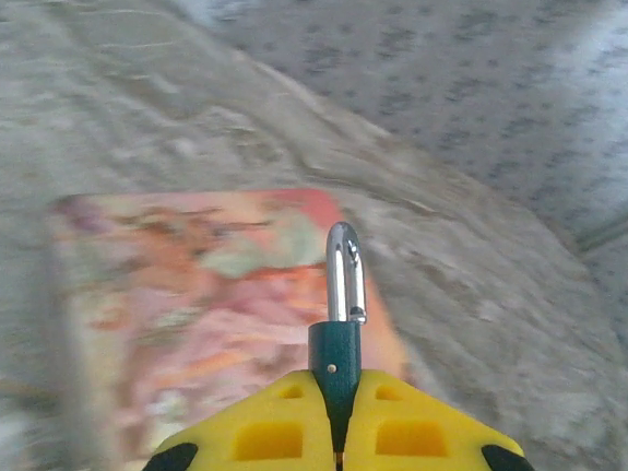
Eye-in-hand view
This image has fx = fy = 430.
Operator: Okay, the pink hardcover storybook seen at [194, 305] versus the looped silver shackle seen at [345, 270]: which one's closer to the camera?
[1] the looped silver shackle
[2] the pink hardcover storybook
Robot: 1
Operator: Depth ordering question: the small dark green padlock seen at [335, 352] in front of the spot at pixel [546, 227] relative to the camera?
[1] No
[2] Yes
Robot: 2
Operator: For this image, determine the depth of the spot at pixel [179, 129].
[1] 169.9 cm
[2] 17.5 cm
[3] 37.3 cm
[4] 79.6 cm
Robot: 3
